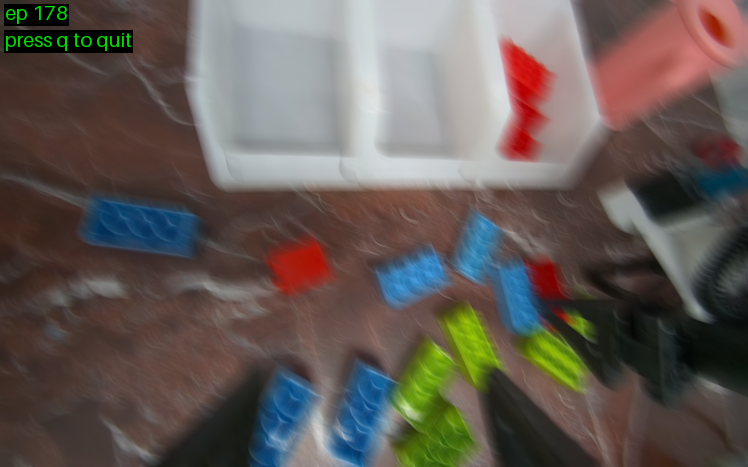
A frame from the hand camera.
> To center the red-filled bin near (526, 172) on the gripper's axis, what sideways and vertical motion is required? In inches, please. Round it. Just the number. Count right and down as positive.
[7, -1]
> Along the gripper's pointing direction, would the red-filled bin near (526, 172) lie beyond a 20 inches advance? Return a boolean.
false
